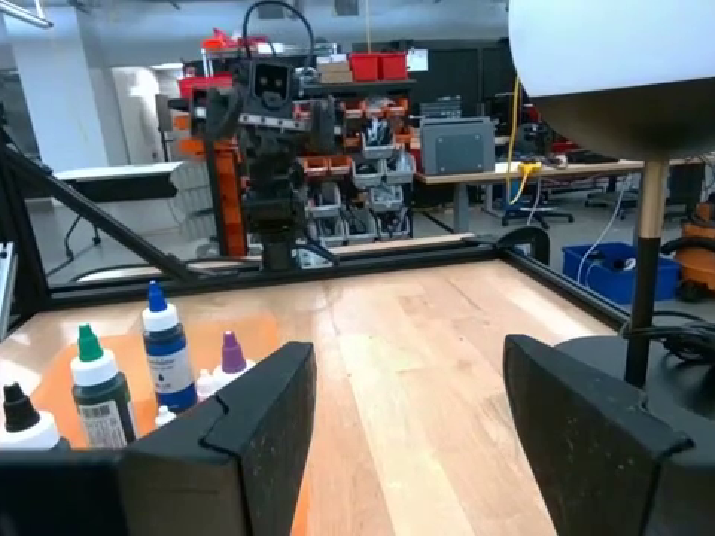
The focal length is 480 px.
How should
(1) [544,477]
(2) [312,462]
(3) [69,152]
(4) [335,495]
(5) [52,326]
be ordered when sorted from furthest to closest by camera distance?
(3) [69,152], (5) [52,326], (2) [312,462], (4) [335,495], (1) [544,477]

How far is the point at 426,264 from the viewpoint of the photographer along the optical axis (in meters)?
0.794

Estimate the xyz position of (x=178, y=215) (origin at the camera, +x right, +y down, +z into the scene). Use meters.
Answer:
(-1.067, -0.314, 2.888)

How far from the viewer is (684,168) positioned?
2.727 metres

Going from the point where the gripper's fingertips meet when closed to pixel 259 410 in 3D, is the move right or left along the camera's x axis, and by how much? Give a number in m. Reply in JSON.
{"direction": "left", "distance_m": 0.026}

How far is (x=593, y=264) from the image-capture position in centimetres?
260.9

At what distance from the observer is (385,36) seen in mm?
4314

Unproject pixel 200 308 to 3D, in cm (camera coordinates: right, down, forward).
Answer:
(-22.2, 5.8, 68.6)

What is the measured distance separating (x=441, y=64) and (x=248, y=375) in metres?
4.271

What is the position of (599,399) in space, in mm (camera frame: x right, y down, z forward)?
(37, 20, 72)

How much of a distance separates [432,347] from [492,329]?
0.083 meters

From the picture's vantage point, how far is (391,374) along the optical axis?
0.474 m

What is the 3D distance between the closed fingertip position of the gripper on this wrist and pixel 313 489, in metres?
0.262

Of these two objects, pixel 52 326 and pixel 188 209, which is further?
pixel 188 209

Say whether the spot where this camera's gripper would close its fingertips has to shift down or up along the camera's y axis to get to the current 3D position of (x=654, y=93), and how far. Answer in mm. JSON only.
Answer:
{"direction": "up", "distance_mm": 117}

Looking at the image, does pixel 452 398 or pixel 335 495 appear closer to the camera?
pixel 335 495

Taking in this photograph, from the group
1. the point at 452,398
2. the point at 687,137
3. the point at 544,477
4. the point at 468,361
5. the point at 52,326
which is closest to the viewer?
the point at 544,477

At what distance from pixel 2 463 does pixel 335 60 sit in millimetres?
2384

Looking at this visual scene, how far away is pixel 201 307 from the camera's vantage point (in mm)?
692

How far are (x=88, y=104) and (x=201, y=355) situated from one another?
483.3cm

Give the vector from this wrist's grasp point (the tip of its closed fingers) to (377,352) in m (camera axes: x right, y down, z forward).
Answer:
(0.010, 0.072, 0.413)

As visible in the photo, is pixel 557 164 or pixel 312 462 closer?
pixel 312 462

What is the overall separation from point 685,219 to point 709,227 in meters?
0.132

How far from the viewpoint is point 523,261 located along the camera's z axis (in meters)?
0.746

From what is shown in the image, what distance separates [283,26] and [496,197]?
7.151 ft

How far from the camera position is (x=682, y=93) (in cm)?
26.0

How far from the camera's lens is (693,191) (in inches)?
107.39
